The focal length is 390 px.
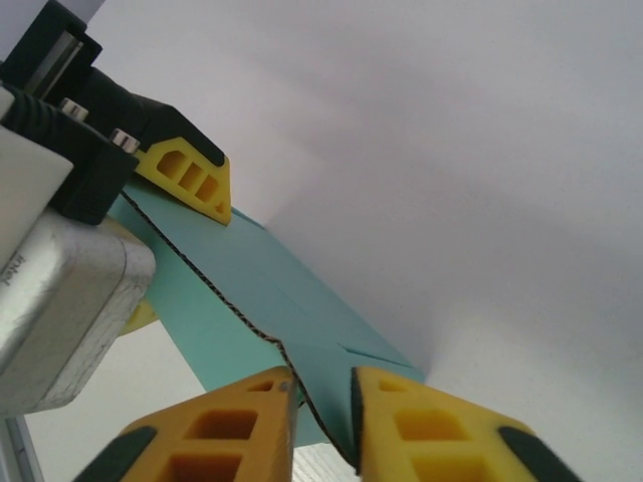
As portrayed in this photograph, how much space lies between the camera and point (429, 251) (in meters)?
0.23

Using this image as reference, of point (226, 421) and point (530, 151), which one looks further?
point (530, 151)

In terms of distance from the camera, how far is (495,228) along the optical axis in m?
0.21

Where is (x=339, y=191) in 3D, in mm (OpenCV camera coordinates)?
(10, -34, 268)

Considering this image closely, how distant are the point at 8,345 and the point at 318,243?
19.4 centimetres

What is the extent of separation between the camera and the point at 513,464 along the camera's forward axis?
0.06 metres

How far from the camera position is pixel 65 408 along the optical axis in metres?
0.31

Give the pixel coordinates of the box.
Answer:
(251, 286)

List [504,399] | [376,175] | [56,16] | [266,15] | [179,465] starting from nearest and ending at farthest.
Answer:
[179,465] → [56,16] → [504,399] → [376,175] → [266,15]

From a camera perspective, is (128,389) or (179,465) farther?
(128,389)

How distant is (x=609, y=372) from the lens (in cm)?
17.0

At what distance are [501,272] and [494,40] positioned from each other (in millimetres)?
157

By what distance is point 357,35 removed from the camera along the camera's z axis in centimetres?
31.3

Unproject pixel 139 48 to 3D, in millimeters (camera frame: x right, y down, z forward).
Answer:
(-226, -236, 477)

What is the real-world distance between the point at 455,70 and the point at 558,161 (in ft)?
0.31

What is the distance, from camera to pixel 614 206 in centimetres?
19.1

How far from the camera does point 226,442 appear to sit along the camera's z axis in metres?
0.06

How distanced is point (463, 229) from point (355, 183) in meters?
0.08
